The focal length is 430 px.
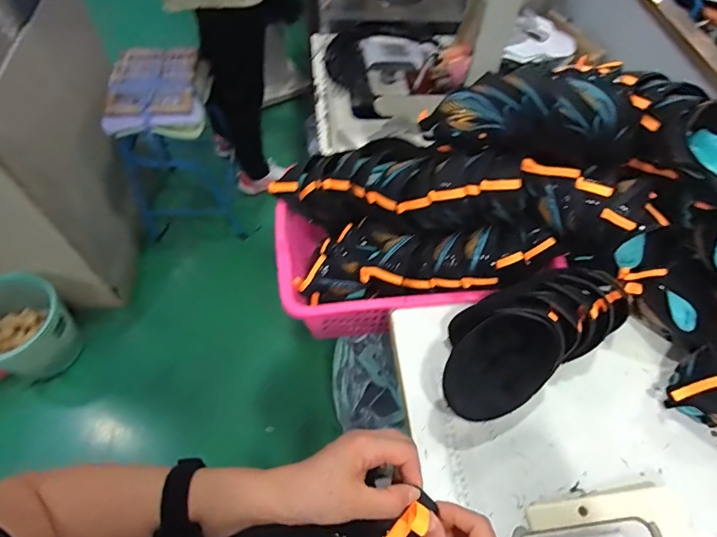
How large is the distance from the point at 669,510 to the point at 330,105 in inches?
39.96

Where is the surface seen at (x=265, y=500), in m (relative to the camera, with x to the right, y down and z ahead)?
(-0.072, 0.182, 0.342)

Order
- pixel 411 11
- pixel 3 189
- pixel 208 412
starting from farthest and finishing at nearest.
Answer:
pixel 208 412, pixel 411 11, pixel 3 189

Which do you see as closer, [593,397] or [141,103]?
[593,397]

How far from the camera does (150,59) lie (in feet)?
4.331

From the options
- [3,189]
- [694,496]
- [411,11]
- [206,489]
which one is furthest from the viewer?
[411,11]

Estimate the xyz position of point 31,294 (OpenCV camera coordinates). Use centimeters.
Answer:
(-92.4, 7.4, 126.4)

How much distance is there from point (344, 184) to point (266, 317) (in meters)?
1.006

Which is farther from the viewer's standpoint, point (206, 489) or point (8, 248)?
point (8, 248)

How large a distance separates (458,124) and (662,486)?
0.600m

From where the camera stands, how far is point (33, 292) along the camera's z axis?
1.259 meters

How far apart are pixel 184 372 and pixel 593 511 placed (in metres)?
1.312

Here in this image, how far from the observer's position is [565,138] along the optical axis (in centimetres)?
62.3

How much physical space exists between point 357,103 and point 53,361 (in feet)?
3.749

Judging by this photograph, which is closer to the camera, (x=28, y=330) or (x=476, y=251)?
(x=476, y=251)

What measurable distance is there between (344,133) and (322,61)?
0.264 meters

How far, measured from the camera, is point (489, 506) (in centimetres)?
58.0

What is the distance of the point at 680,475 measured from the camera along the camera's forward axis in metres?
0.610

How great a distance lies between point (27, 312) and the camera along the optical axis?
1307mm

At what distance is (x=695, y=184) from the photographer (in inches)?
27.96

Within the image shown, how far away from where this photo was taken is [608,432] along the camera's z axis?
63.5 centimetres

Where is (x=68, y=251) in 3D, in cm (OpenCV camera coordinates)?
(-81.1, -4.9, 124.8)

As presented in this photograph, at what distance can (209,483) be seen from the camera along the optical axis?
0.351m
